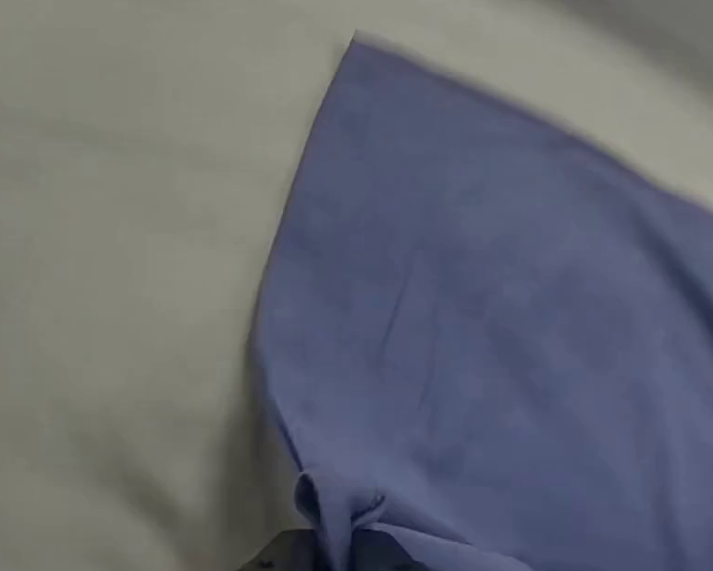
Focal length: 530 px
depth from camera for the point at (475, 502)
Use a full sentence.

From where the picture was taken, the point at (475, 502) is about 0.205 metres away.

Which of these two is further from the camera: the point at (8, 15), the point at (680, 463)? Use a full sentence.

Of the point at (8, 15) and the point at (680, 463), the more distant from the viewpoint is the point at (8, 15).

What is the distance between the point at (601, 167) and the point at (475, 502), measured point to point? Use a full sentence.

In the real scene, the point at (601, 167) and the point at (475, 502) are separated by 0.290 metres, point to point.

